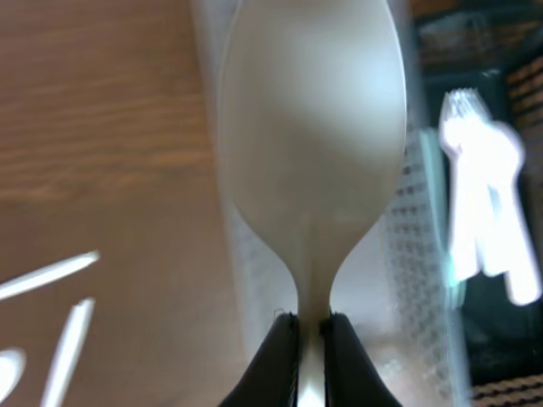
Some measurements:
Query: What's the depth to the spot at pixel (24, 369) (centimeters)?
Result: 32
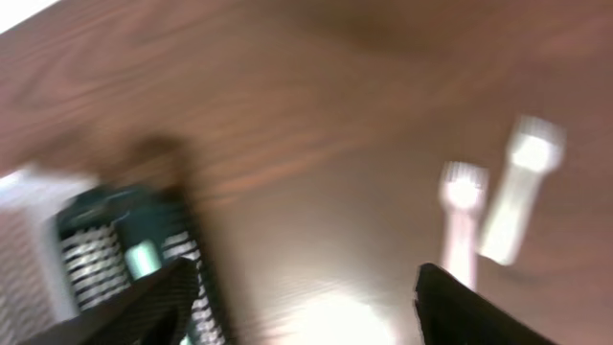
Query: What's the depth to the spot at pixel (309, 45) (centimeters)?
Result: 37
